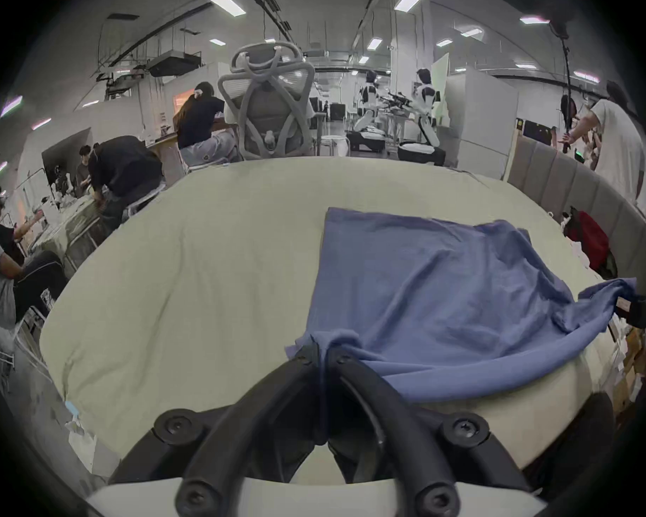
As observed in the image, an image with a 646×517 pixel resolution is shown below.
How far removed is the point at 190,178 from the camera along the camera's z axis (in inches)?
33.90

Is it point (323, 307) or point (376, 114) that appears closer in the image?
point (323, 307)

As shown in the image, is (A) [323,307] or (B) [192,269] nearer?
(A) [323,307]

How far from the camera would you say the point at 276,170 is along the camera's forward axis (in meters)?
0.776

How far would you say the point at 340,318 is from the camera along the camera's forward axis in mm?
248

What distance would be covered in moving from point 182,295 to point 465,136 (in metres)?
3.525

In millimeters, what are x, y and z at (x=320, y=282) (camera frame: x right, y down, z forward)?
(-4, 37, 300)

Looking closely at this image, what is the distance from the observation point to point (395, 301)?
0.845 ft

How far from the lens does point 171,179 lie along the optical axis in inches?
71.38

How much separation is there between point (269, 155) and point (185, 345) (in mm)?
1090

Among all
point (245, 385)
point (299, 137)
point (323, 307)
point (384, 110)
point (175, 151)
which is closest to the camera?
point (245, 385)

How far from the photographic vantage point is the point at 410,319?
243mm

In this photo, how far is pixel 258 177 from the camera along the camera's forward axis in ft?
2.357

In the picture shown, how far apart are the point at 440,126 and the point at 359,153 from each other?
155.0 centimetres

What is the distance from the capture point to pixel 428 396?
14.0 cm

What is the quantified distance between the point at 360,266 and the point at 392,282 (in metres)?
0.058

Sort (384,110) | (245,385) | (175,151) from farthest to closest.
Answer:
(384,110) → (175,151) → (245,385)

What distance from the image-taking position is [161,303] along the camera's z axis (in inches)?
10.33

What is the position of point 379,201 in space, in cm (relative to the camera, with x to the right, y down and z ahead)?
(15.6, -15.9, 52.9)

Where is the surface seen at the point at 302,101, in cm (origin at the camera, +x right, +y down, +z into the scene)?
(-10.8, -85.9, 87.8)

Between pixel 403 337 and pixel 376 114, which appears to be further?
pixel 376 114

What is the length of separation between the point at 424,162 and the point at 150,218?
3054 mm

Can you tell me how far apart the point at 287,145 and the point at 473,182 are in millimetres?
1037
